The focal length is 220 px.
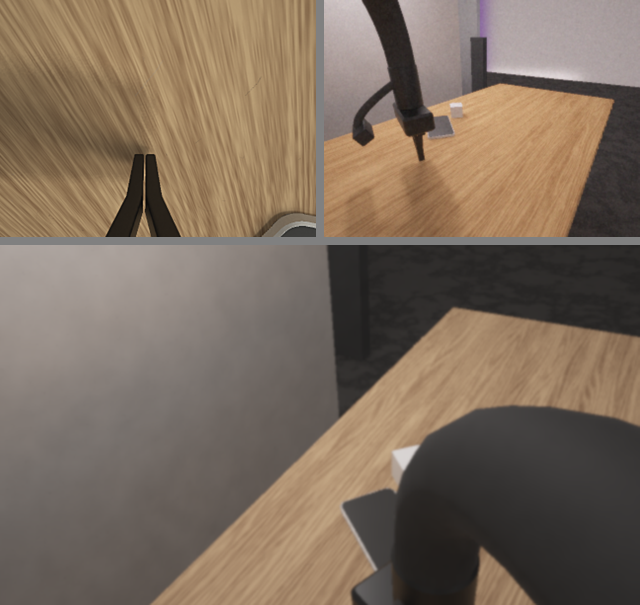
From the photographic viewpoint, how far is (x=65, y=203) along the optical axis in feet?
0.458

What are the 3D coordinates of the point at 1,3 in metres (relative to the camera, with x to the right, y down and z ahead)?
(-0.057, -0.042, 0.074)

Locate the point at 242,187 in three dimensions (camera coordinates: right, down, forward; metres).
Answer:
(0.048, 0.039, 0.134)

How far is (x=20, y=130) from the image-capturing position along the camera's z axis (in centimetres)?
10.7

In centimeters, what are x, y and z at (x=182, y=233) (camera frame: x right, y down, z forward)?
(1.6, 7.8, 16.1)

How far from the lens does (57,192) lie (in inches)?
5.28

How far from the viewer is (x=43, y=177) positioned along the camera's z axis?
12.6 centimetres

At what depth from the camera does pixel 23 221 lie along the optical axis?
0.491 feet

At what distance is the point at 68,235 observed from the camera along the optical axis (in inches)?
6.28

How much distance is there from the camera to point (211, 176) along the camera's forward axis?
128 mm

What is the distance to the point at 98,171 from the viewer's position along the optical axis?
12.5cm

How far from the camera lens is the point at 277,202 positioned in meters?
0.143
